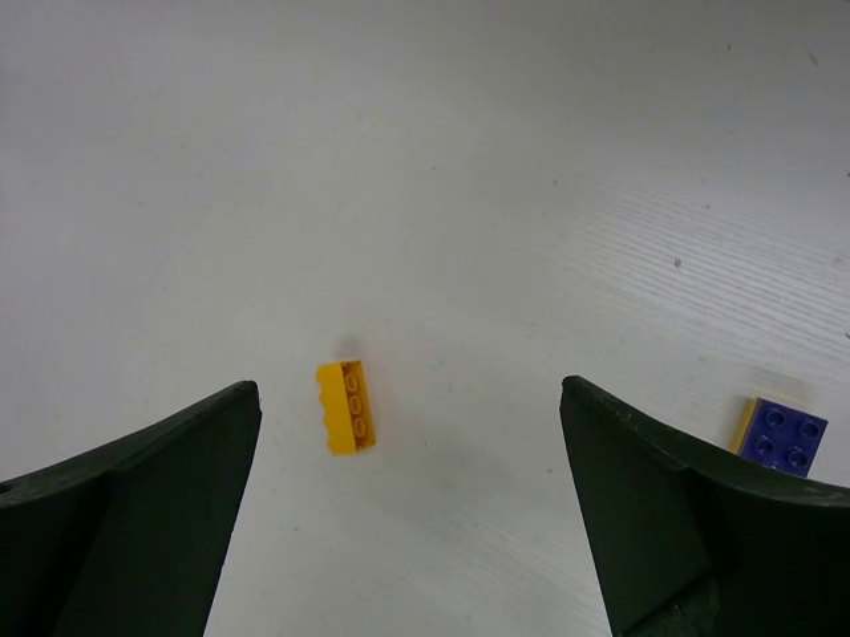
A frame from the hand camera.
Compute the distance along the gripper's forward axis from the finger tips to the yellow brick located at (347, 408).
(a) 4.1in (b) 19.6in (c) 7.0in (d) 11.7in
a
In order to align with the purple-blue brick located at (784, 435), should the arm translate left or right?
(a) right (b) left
a
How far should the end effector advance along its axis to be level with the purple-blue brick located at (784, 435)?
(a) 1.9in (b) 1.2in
a
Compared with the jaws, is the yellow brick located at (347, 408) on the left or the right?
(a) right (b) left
b
